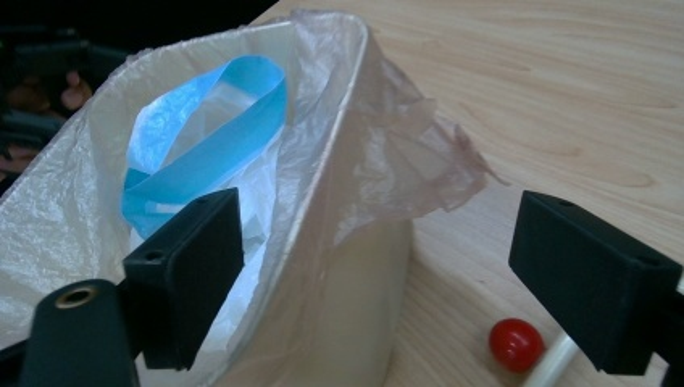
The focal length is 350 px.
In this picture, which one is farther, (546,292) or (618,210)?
(618,210)

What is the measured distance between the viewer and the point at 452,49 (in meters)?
0.339

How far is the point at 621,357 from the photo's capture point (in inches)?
2.65

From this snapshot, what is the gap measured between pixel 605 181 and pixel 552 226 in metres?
0.176

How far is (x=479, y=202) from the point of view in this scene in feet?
0.781

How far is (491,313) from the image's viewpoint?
197 millimetres

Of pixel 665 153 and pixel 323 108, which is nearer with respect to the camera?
pixel 323 108

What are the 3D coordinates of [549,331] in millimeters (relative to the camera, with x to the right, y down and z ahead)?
(109, 73, 183)

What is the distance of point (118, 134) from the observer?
7.67 inches

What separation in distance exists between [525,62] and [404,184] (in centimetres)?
24.3

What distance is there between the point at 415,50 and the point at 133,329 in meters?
0.358

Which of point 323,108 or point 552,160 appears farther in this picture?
point 552,160

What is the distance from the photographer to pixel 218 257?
0.083 metres

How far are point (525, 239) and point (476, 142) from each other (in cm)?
18.9

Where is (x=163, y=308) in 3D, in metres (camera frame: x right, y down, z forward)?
(-0.033, 0.021, 0.064)

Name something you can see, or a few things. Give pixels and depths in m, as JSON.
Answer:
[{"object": "thin plastic bag", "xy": [386, 170], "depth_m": 0.122}, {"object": "small red ball", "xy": [517, 344], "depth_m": 0.167}]

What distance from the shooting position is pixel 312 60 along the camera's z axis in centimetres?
15.8

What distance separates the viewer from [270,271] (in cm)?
9.5
